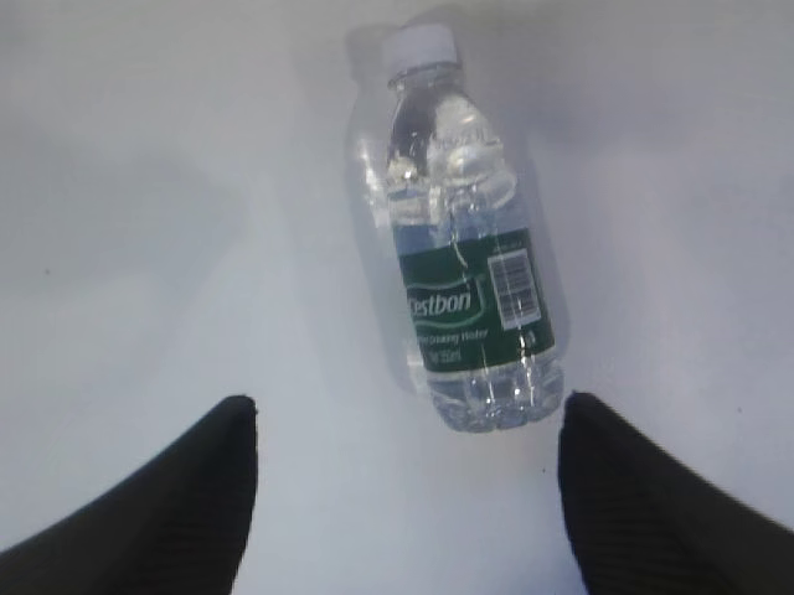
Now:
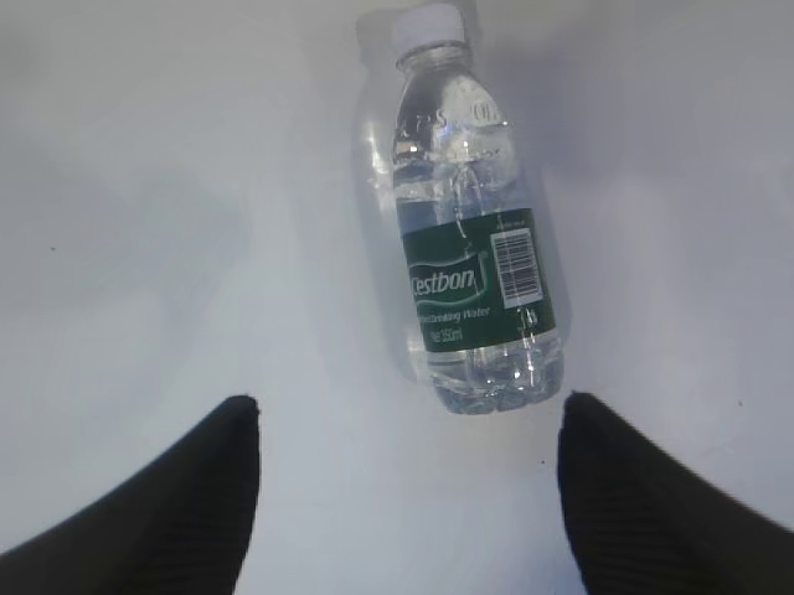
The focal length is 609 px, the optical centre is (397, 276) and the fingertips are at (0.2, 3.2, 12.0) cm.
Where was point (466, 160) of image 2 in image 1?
[461, 183]
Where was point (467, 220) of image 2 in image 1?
[463, 242]
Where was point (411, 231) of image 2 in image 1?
[407, 253]
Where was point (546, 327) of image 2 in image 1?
[545, 346]
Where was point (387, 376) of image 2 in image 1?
[387, 390]
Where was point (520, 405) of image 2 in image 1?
[520, 424]
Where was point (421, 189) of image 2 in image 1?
[416, 211]
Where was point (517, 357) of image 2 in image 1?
[517, 376]
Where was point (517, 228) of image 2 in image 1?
[515, 250]
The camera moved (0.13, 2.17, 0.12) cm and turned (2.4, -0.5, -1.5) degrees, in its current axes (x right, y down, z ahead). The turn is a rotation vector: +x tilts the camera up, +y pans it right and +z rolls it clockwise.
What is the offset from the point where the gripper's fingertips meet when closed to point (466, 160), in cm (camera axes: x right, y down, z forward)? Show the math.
In image 1: (461, 183)
Lens distortion: small
Without the rotation = (461, 183) rotated by (-2.4, 0.5, 1.5) degrees = (468, 211)
Parallax in y = 211 - 160 = 51 px
Pixels from centre = 211 - 276 = -65 px
Depth = (focal length * move down - pixels from centre * move ahead) / parallax = (609 * 2.17 - (-65) * 0.12) / 51 = (1321.53 - (-7.8)) / 51 = 1329.33 / 51 = 26.1 cm
Right of the camera = (x - centre x) * depth / focal length = (466 - 397) * 26.1 / 609 = 3.0 cm
Down from the camera = (y - centre y) * depth / focal length = (160 - 276) * 26.1 / 609 = -5.0 cm
From the fingertips = (right, down, depth) - fingertips = (3.0, -5.0, 26.1) - (0.2, 3.2, 12.0) = (2.8, -8.2, 14.1) cm
Between the fingers? no
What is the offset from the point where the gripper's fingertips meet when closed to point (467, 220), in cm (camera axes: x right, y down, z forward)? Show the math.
In image 1: (463, 242)
Lens distortion: small
Without the rotation = (463, 242) rotated by (-2.4, 0.5, 1.5) degrees = (469, 269)
Parallax in y = 269 - 220 = 49 px
Pixels from centre = 269 - 276 = -7 px
Depth = (focal length * move down - pixels from centre * move ahead) / parallax = (609 * 2.17 - (-7) * 0.12) / 49 = (1321.53 - (-0.84)) / 49 = 1322.37 / 49 = 27.0 cm
Right of the camera = (x - centre x) * depth / focal length = (467 - 397) * 27.0 / 609 = 3.1 cm
Down from the camera = (y - centre y) * depth / focal length = (220 - 276) * 27.0 / 609 = -2.5 cm
From the fingertips = (right, down, depth) - fingertips = (3.1, -2.5, 27.0) - (0.2, 3.2, 12.0) = (2.9, -5.7, 15.0) cm
Between the fingers? no
